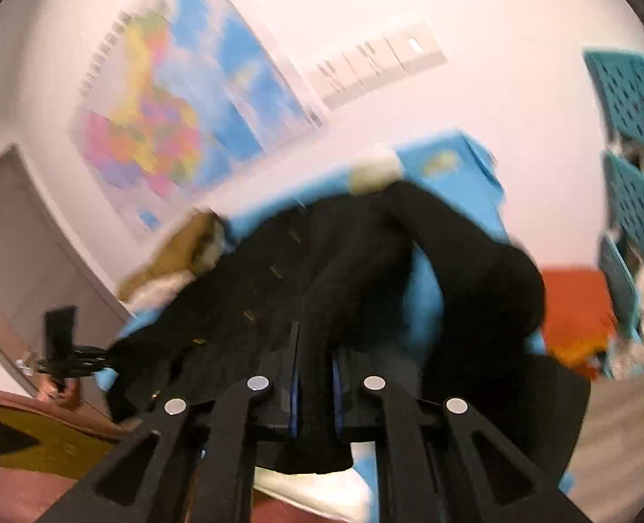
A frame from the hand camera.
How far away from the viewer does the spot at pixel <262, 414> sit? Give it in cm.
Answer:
6.7 cm
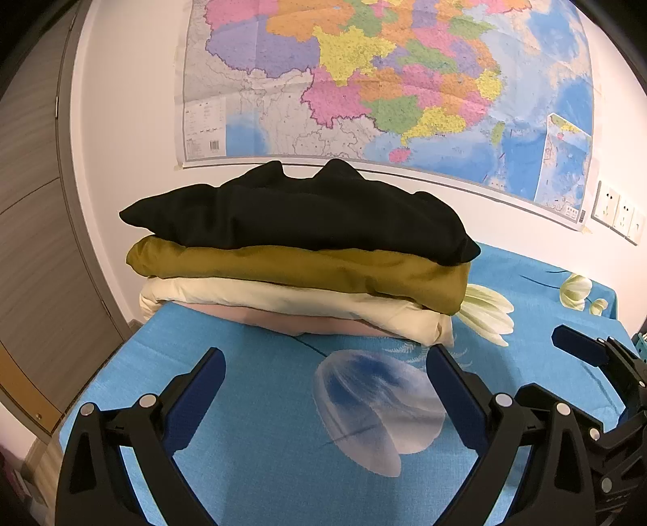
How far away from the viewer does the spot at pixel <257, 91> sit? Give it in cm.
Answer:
36.7 cm
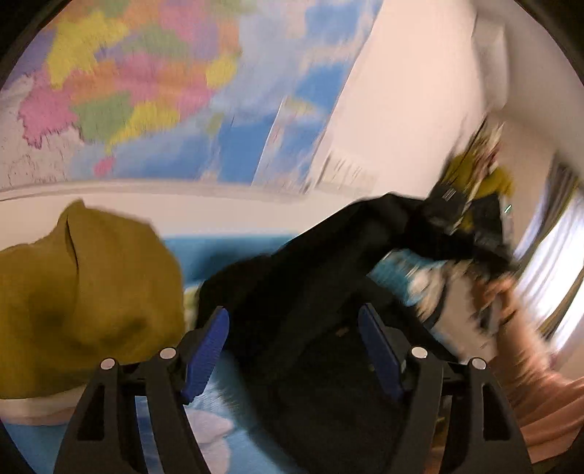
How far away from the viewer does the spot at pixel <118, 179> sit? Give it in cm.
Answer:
26.0 cm
